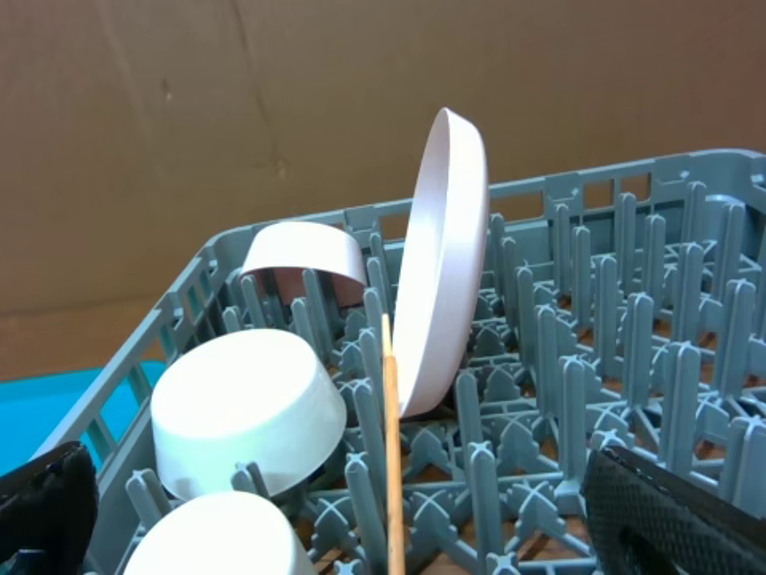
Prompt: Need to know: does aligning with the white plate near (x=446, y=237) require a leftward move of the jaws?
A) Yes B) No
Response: B

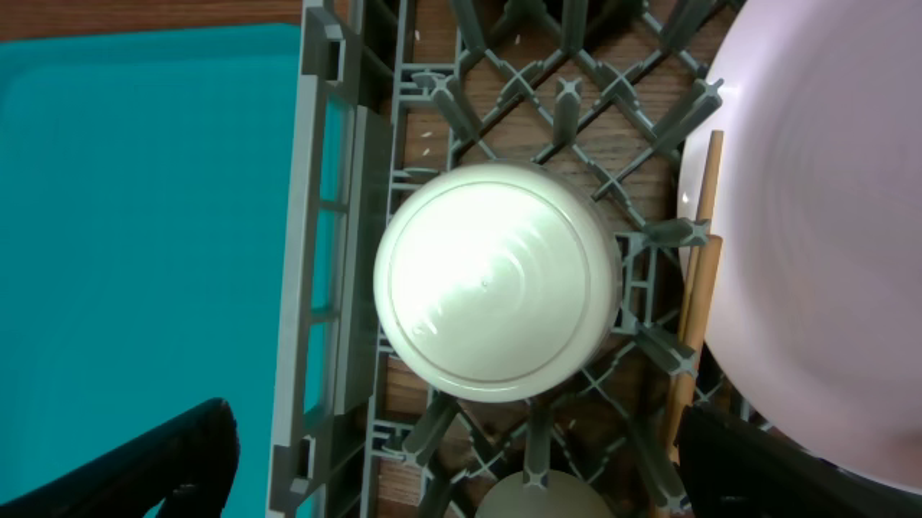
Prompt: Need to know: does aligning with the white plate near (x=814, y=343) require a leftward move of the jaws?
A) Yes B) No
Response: B

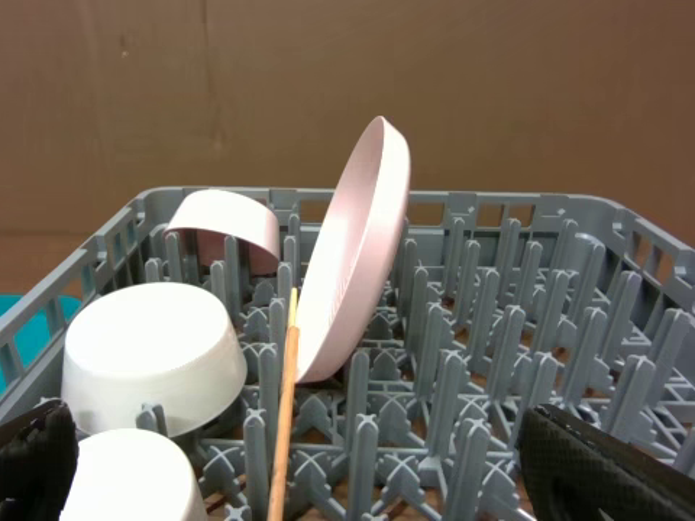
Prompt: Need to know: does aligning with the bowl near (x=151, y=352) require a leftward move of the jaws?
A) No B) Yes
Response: B

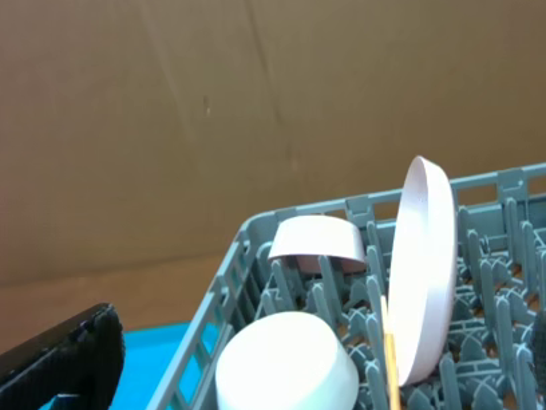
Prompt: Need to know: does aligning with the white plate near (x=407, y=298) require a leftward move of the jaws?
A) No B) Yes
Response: A

